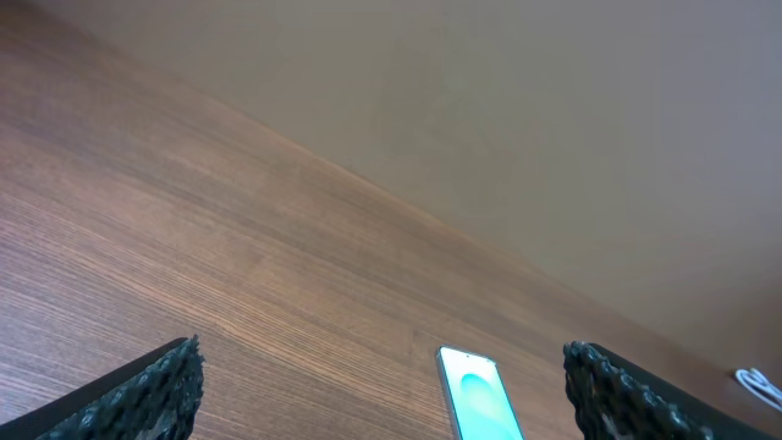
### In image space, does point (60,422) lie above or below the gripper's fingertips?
below

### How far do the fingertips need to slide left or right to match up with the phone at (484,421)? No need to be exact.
8 centimetres to the right

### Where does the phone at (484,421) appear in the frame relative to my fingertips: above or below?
below

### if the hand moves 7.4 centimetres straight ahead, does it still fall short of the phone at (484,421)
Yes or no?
yes

